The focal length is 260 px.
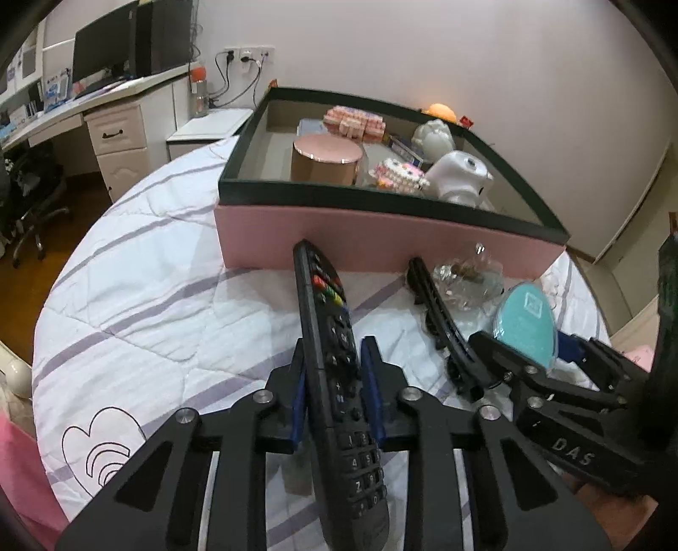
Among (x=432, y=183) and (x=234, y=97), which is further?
(x=234, y=97)

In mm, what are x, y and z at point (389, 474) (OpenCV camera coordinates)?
(26, 88, 92)

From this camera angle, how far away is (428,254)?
15.6 centimetres

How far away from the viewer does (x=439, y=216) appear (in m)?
0.135

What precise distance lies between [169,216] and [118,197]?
3.633ft

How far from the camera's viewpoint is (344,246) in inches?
5.69

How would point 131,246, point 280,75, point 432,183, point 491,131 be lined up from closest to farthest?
point 131,246, point 432,183, point 280,75, point 491,131

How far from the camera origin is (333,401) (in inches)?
3.11

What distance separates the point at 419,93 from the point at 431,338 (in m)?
1.335

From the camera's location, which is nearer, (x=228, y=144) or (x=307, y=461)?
(x=307, y=461)

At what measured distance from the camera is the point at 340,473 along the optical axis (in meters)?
0.065

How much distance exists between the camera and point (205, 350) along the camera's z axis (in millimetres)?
113

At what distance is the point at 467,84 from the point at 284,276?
1438 mm

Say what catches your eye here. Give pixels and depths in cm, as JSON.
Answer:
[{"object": "copper tin", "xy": [326, 161], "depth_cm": 14.1}, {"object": "pink box", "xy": [381, 237], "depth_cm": 14.2}, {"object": "black remote", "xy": [326, 321], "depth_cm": 10.4}]

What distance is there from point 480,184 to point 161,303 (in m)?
0.255

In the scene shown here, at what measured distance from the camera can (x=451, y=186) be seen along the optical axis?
0.197 m

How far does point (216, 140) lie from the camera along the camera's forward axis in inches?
33.14

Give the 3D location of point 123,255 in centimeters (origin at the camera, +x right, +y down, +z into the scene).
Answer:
(-14.0, -1.6, 13.3)
